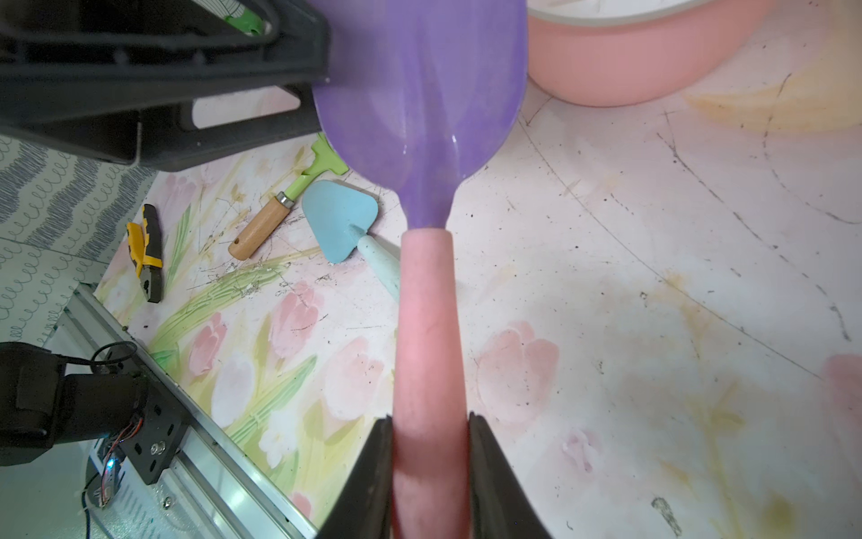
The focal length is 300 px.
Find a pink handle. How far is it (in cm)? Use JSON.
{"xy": [429, 407], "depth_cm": 7.5}
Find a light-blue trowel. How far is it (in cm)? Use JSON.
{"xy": [339, 208], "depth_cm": 31.6}
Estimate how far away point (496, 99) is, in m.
0.092
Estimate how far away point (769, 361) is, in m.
0.168
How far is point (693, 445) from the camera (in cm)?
17.0
